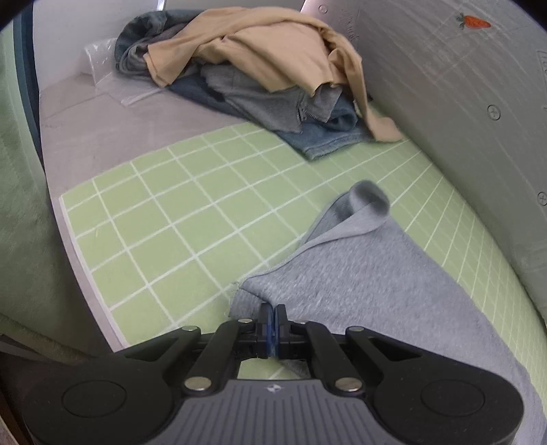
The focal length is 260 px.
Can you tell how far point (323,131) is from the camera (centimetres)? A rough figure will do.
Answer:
The camera is 35 centimetres from point (323,131).
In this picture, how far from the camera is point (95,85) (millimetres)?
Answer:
Its depth is about 282 millimetres.
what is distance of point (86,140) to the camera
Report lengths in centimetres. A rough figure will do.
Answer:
Point (86,140) sits about 23 centimetres away.
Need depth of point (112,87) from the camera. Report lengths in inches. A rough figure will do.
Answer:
I'd estimate 11 inches.
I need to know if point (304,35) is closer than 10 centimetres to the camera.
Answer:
No
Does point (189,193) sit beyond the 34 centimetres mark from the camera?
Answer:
No
